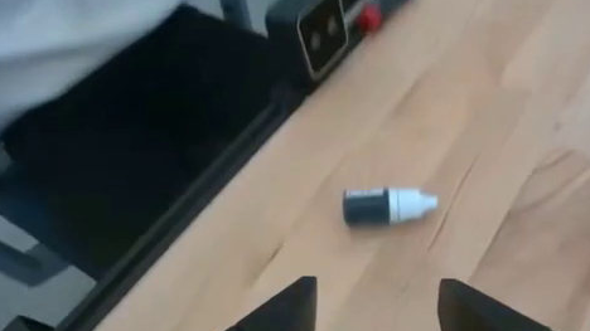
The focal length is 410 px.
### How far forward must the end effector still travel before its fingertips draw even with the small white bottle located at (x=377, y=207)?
Something like 10.3 centimetres.

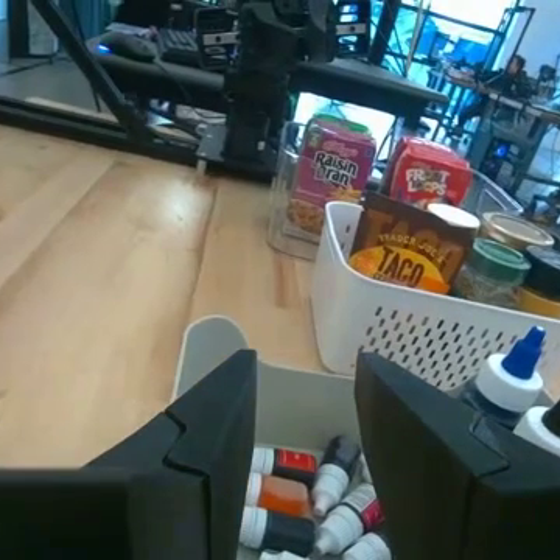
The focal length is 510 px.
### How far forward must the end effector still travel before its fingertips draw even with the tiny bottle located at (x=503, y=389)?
Something like 10.8 centimetres.

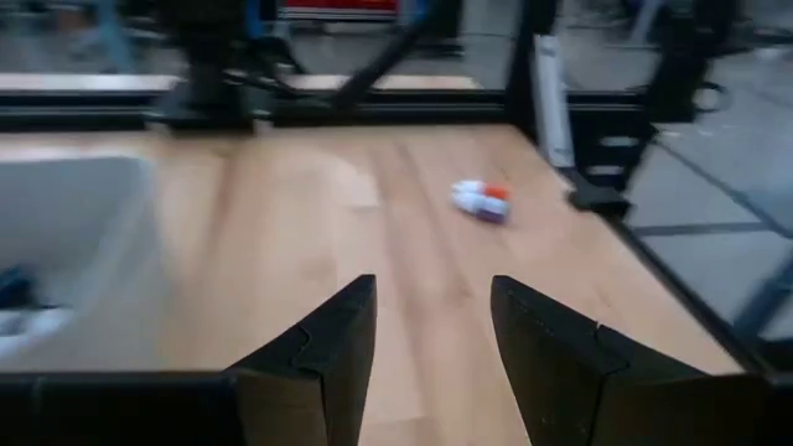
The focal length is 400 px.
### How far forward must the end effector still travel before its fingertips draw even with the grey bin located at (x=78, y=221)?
Something like 13.6 centimetres.

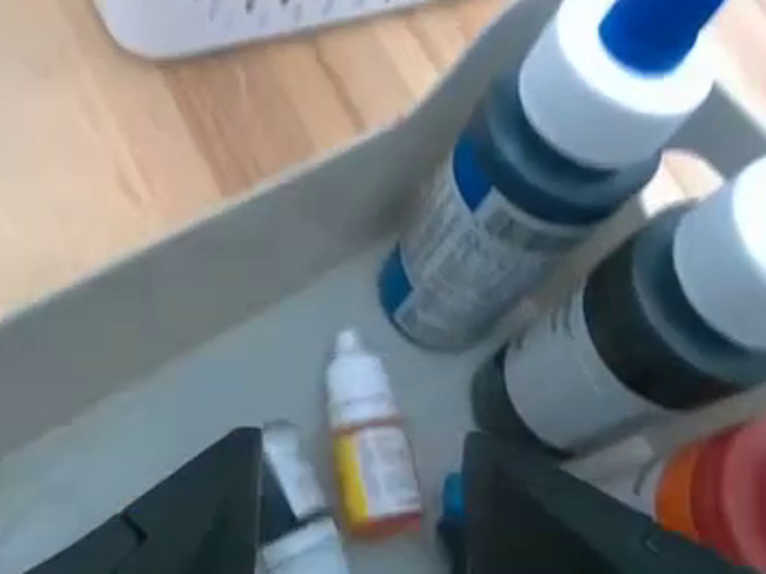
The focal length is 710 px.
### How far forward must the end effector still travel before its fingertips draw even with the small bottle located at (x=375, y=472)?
Something like 4.2 centimetres.

